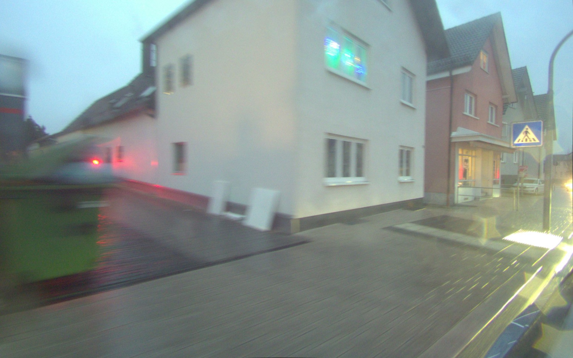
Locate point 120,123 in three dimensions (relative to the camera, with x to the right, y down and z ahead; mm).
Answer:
(-7787, -2405, 14225)

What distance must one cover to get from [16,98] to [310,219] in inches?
367

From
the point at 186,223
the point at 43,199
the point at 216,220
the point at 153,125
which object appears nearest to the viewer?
the point at 43,199

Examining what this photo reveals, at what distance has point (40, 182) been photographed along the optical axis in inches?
128

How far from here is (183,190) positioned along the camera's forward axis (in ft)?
33.2

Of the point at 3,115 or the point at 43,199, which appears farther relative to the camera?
the point at 3,115

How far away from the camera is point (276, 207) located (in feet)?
23.0

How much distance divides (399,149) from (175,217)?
305 inches

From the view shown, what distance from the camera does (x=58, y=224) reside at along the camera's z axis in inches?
125

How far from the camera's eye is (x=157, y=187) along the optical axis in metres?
11.6

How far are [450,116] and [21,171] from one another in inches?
684

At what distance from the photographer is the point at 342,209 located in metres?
7.91

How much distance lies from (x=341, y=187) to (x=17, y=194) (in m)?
6.49

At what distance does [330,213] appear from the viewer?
7.55 metres

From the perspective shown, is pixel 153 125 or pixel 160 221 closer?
pixel 160 221

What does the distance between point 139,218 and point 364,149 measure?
6563mm

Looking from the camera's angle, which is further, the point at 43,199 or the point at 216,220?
the point at 216,220

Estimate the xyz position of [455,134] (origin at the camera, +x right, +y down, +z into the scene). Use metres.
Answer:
(8.87, -2.01, 15.21)

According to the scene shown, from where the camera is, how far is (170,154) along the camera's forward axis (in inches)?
425

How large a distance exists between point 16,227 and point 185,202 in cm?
706

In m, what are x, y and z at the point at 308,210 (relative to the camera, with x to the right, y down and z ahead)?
(0.59, 0.77, 6.88)

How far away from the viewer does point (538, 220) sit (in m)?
10.3

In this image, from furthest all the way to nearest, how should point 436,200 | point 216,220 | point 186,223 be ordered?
point 436,200 → point 216,220 → point 186,223
